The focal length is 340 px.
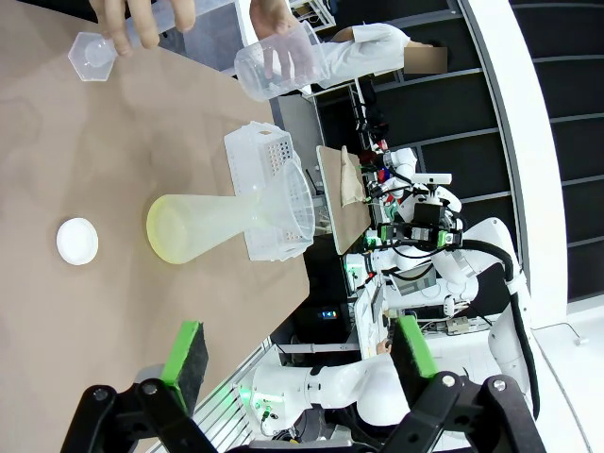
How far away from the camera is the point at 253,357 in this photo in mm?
866

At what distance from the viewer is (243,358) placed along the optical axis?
0.608 metres

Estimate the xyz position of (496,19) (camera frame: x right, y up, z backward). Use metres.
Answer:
(2.705, 2.946, -3.492)

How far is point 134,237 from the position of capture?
42.2cm

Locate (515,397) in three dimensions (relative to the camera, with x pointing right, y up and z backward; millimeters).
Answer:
(77, -59, -95)

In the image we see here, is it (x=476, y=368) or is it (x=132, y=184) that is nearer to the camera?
(x=132, y=184)

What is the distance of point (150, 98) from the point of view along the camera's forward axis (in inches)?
18.92

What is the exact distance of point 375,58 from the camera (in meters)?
2.102

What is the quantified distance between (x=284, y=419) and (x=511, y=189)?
4406 mm

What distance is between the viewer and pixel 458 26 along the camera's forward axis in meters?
4.053

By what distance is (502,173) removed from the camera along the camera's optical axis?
4.073 m

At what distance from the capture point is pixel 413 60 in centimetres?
208.6

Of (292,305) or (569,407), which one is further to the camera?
(569,407)

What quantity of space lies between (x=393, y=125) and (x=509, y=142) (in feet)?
5.427

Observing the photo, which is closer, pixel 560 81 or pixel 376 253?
pixel 376 253

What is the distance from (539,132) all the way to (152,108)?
15.542 ft

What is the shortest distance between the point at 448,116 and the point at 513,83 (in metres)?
1.074
